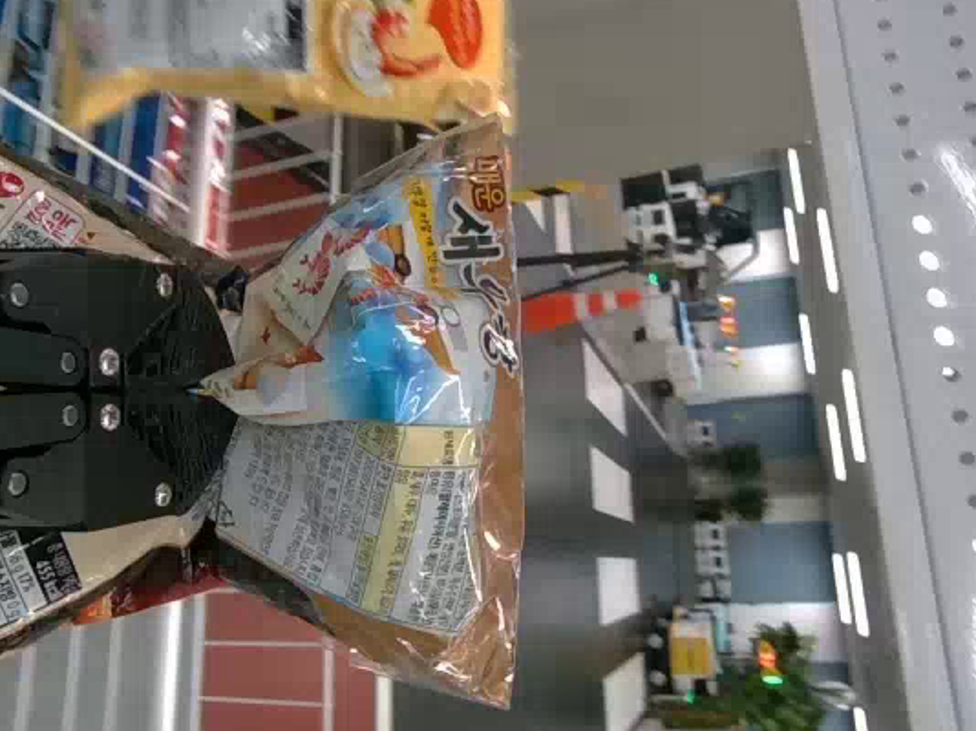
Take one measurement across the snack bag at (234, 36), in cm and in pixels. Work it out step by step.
True span: about 21.9 cm
Endpoints: (67, 39), (502, 32)
Span in pixels = sqrt((502 - 67)^2 + (39 - 32)^2) = 435 px
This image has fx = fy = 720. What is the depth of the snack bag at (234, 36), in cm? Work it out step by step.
Distance = focal length * true span / span in pixels = 720 * 21.9 / 435 = 36.2 cm
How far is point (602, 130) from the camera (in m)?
2.130
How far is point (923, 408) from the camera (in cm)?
27.6
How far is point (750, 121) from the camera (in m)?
2.045
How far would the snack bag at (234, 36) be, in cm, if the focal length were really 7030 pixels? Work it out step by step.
Distance = focal length * true span / span in pixels = 7030 * 21.9 / 435 = 353.9 cm
